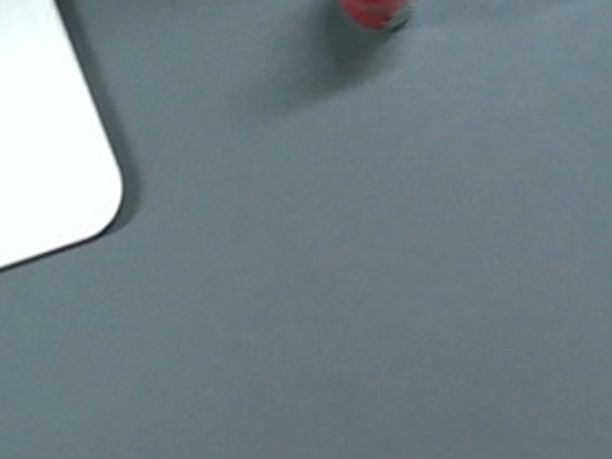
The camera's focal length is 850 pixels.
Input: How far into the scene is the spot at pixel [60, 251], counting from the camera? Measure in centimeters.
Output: I'd say 59.4 centimeters.
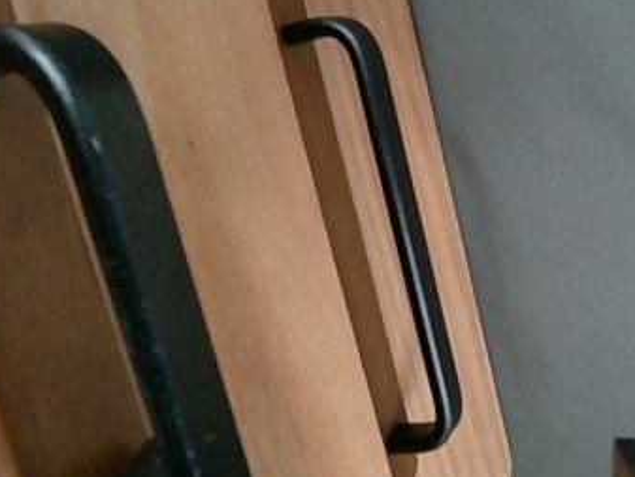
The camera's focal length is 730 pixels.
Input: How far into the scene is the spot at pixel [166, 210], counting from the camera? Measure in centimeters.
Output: I'd say 12.6 centimeters.
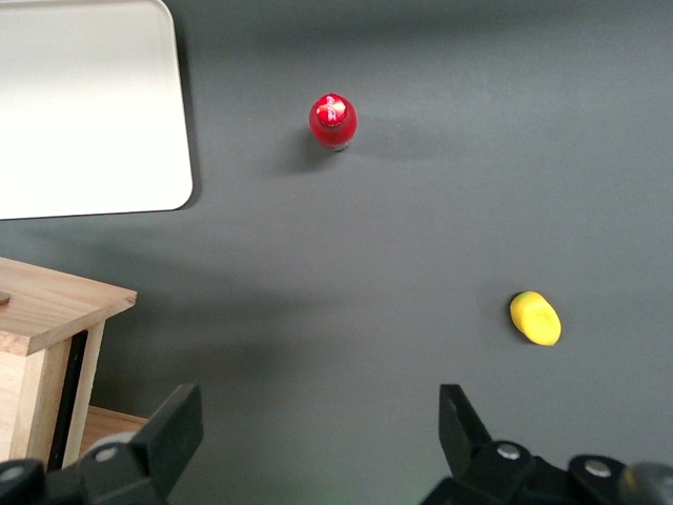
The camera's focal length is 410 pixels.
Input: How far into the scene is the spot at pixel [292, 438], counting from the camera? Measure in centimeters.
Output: I'd say 62.5 centimeters.
